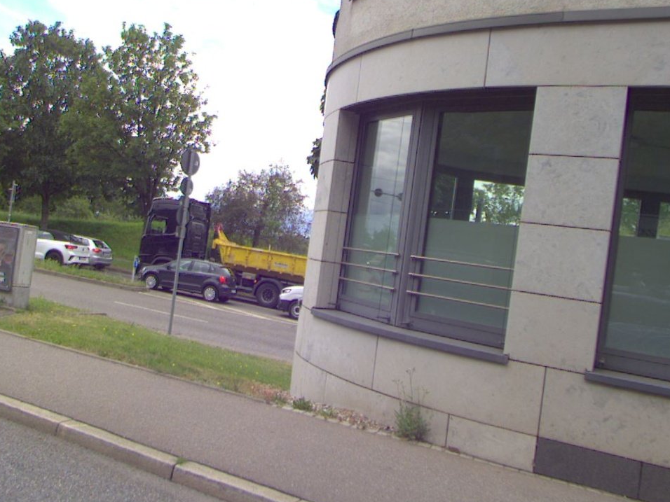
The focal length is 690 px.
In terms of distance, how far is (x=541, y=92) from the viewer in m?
5.41

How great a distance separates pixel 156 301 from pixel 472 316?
18.1 m

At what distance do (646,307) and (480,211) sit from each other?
138 cm

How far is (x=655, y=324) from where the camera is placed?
17.3 feet

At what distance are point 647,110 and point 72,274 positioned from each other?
22525 mm

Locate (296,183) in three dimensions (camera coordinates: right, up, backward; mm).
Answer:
(-2338, 3747, -40028)

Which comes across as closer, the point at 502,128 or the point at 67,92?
the point at 502,128

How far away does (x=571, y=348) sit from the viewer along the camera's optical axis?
5.24 meters

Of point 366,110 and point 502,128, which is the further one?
point 502,128

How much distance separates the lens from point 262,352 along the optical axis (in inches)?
673

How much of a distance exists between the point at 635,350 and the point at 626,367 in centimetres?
13

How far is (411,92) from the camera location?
6.05m

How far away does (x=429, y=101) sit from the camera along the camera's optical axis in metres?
6.13

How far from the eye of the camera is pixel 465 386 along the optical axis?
5541mm

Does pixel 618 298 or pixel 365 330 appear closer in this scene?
pixel 618 298

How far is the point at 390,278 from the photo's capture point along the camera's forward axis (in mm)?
6465

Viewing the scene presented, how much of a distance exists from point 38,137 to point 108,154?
26.0 ft

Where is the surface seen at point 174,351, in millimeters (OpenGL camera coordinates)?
(-2230, -1340, -9378)

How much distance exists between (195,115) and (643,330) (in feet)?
94.1

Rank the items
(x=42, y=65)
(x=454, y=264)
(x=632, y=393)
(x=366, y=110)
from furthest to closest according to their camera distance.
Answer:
1. (x=42, y=65)
2. (x=366, y=110)
3. (x=454, y=264)
4. (x=632, y=393)

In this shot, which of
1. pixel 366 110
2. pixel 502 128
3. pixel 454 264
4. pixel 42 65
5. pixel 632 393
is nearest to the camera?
pixel 632 393

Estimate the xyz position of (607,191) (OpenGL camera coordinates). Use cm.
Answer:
(191, 41, -517)

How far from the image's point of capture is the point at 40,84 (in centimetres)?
3771
